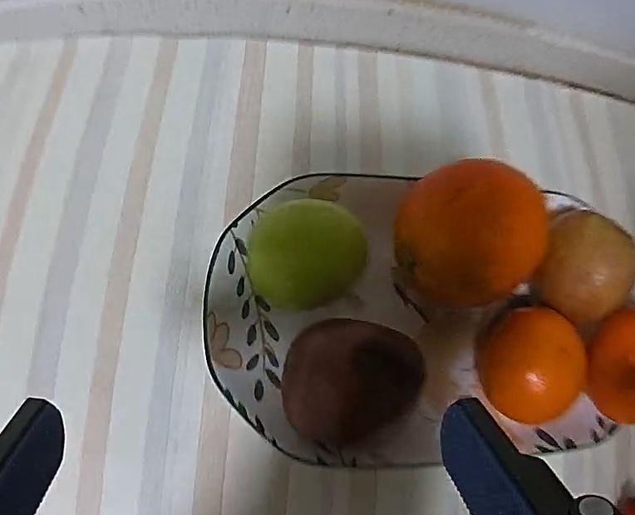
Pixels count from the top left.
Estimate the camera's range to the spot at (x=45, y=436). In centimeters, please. Approx. 9.4 cm
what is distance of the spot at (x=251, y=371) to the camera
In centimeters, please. Approx. 25.5 cm
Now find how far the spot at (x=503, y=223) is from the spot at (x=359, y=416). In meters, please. Approx. 0.111 m
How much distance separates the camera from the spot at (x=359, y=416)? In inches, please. Approx. 8.1 in
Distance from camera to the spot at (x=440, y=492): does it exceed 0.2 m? Yes
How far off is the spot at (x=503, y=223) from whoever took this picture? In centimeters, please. Approx. 23.1 cm
